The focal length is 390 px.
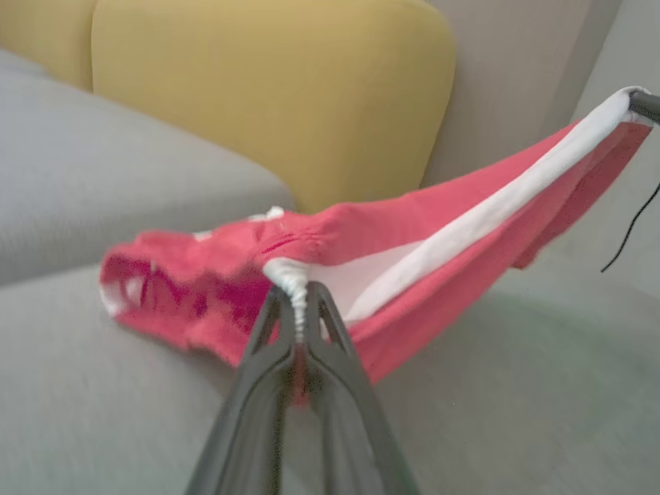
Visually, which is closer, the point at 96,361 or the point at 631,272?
the point at 96,361

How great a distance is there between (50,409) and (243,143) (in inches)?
29.13

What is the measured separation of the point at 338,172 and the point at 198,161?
0.25 m

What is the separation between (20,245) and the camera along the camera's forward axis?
0.36 m

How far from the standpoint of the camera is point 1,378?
0.567 feet

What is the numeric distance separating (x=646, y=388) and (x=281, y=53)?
28.51 inches

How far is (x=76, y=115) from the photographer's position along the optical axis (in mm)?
708

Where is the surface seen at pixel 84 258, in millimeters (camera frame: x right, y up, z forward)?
(-275, -12, 411)

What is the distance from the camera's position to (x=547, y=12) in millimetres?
753

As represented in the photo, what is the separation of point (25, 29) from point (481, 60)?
72.86 inches

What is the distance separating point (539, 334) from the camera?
1.144 ft

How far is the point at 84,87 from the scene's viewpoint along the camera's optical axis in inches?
51.65

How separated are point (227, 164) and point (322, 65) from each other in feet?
0.79

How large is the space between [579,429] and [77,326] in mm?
319

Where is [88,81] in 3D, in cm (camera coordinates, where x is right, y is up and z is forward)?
(-84.1, 58.5, 130.0)

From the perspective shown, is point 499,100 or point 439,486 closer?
point 439,486

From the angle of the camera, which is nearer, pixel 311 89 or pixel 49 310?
pixel 49 310

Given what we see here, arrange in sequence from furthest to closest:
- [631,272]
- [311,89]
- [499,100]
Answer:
[631,272] → [499,100] → [311,89]

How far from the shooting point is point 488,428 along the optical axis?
9.07 inches

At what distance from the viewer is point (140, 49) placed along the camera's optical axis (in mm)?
1050

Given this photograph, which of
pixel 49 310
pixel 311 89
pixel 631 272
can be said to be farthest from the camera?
pixel 631 272

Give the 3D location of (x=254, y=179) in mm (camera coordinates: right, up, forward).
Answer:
(-130, 116, 661)

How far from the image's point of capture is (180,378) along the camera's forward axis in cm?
19.8
